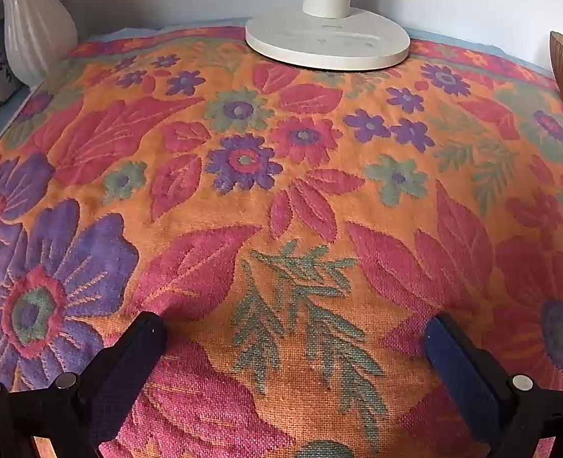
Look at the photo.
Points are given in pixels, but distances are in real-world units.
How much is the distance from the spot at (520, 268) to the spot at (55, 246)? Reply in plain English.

In the real scene, the spot at (520, 268) and the spot at (55, 246) are separated by 9in, point to point.

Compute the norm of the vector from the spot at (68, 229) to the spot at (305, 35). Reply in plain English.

The spot at (68, 229) and the spot at (305, 35) are 9in apart.

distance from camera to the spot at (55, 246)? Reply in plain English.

Relative to the camera, the spot at (55, 246) sits at a depth of 5in.

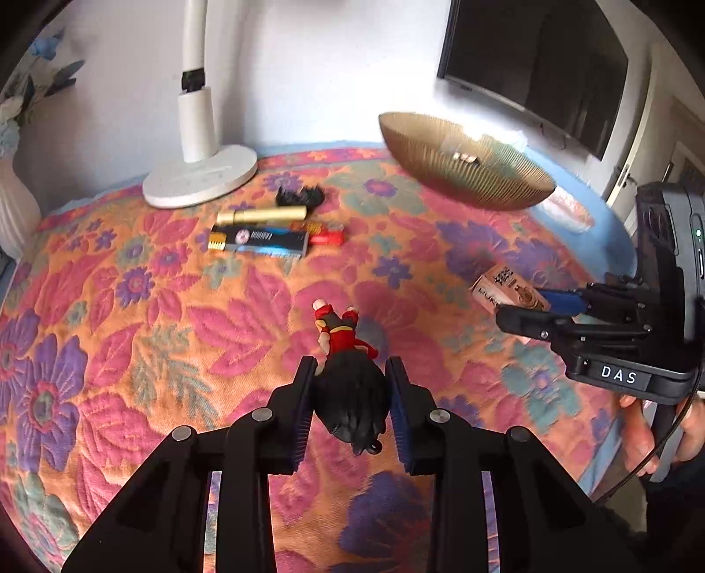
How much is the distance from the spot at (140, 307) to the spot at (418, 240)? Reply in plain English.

In the real scene, the spot at (140, 307) and the spot at (418, 240) are separated by 10in, point to point.

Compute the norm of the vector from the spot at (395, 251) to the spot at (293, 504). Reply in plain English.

The spot at (395, 251) and the spot at (293, 504) are 8in apart.

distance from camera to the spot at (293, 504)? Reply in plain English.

Relative to the camera, the spot at (293, 504) sits at a depth of 4in.

